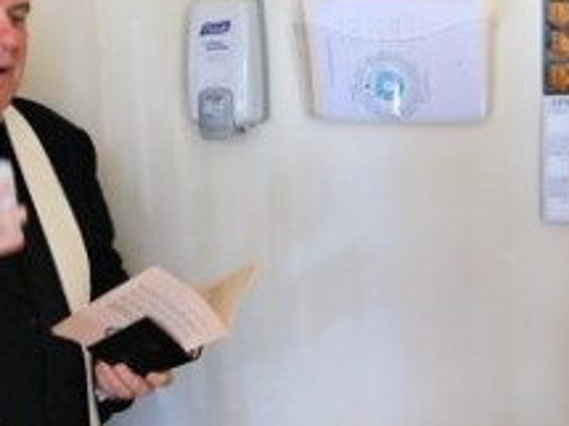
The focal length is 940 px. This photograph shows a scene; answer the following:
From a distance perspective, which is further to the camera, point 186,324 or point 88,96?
point 88,96

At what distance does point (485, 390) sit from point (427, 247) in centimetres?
27

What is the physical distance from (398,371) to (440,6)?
656mm

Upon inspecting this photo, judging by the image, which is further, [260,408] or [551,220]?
[260,408]

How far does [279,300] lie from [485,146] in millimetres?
495

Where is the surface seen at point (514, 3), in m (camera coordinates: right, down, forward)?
(0.38, -0.35, 1.52)

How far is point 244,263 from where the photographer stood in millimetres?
1807

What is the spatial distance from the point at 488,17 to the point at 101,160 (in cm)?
82

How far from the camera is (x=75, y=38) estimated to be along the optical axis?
190 centimetres

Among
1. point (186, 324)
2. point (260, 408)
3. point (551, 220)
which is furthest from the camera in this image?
point (260, 408)

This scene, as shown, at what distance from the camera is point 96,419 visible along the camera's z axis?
5.32 feet

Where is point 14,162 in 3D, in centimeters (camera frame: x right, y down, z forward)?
(-42, -8, 156)

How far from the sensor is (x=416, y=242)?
5.41 ft

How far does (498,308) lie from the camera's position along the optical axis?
5.25ft

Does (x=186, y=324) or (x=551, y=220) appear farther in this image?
(x=551, y=220)

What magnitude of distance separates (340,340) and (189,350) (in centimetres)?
45

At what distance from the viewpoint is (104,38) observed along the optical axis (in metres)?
1.88

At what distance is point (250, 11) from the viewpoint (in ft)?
5.53

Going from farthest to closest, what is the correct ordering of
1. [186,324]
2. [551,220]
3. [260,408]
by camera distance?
[260,408] → [551,220] → [186,324]

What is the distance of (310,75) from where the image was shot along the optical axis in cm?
168

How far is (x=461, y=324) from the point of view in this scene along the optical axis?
5.36 feet

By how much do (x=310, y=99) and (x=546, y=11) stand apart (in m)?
0.45

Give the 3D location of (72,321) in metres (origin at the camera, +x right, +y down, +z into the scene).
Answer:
(-0.28, 0.15, 1.33)
